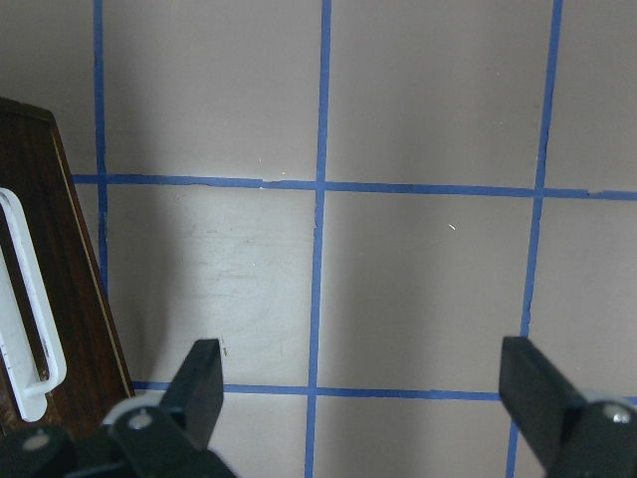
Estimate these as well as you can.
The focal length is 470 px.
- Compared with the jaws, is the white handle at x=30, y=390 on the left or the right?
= left
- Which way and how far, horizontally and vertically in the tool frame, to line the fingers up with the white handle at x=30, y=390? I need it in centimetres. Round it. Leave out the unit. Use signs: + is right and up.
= -24, -12
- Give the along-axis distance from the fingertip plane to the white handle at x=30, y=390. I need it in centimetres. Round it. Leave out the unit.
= 17
